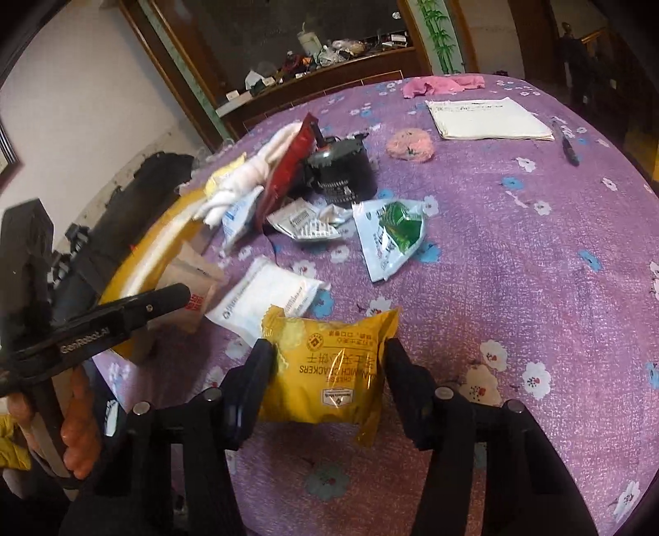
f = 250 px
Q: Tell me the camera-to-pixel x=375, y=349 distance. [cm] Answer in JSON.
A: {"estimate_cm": 10.6}
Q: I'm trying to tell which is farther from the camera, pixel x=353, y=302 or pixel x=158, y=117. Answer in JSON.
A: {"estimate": "pixel x=158, y=117"}
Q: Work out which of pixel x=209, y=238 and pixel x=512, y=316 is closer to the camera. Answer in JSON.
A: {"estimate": "pixel x=512, y=316"}
